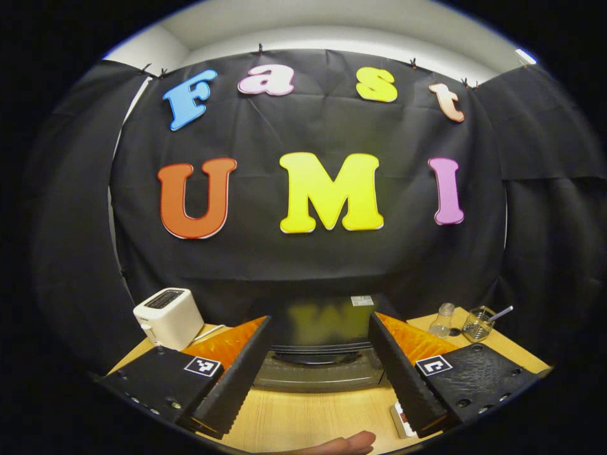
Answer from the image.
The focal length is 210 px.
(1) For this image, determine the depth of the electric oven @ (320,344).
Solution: ~0.268 m
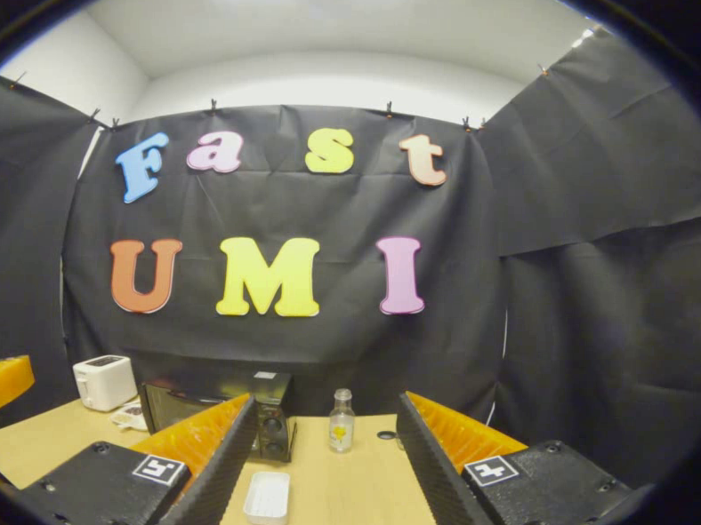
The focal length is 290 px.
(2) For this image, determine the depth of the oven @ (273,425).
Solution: ~0.469 m
